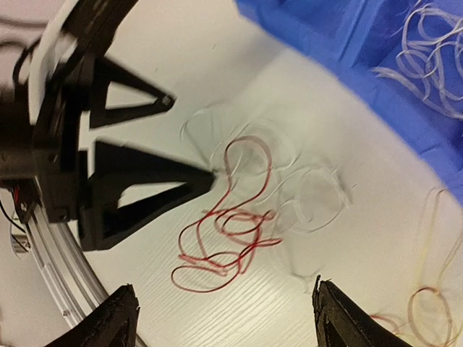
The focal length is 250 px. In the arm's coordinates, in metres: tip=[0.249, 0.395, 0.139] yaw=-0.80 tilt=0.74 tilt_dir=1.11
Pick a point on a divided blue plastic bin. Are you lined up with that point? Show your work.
Divided blue plastic bin: at (352, 36)
Going straight down, the gripper lands at: (268, 260)
Error right in the picture ≈ 0.092 m
Error up in the picture ≈ 0.175 m
Picture right, in the arm's axes = (cos(yaw), sin(yaw)) = (cos(-0.80), sin(-0.80)) = (0.697, -0.717)
Picture up, in the arm's axes = (-sin(yaw), cos(yaw)) = (0.717, 0.697)
Move = error right × picture right + error up × picture up = 0.092 × (0.697, -0.717) + 0.175 × (0.717, 0.697) = (0.190, 0.056) m
Target = tip + move = (0.249, 0.395) + (0.190, 0.056) = (0.439, 0.451) m
Distance to move = √(0.190² + 0.056²) = 0.198 m
Lined up (within 0.02 m)? 0.198 ≥ 0.02, so no
